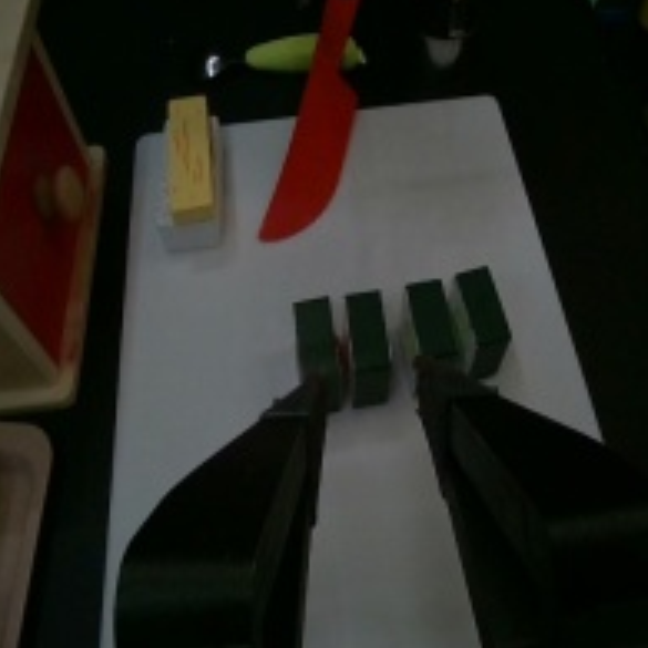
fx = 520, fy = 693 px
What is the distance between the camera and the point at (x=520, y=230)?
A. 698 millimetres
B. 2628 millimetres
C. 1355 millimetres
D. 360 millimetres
D
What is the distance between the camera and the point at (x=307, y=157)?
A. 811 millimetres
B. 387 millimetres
B
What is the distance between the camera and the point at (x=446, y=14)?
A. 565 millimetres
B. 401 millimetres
B
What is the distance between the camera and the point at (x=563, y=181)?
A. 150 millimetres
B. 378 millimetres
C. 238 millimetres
B
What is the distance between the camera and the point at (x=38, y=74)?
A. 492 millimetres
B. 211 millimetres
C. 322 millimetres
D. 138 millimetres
C
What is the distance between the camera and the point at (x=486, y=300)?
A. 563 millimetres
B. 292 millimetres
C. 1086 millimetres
B
